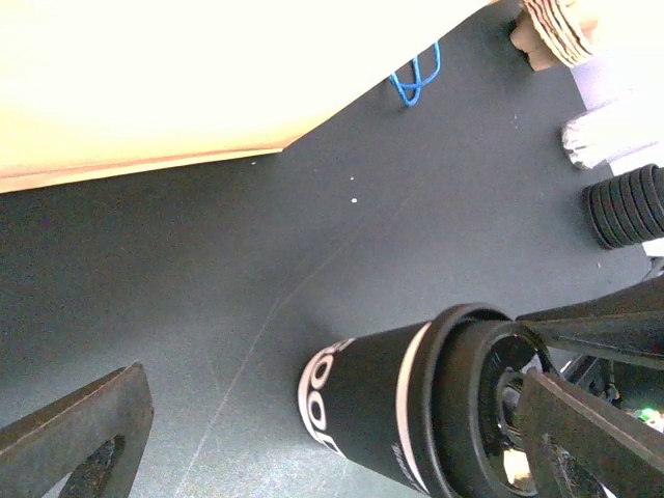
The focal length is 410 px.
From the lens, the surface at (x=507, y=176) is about 0.43 m away.
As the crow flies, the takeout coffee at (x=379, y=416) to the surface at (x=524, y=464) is 0.06 m.
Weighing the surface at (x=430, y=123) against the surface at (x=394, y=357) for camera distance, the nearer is the surface at (x=394, y=357).
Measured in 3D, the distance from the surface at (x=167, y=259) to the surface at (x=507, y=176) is 0.36 m.
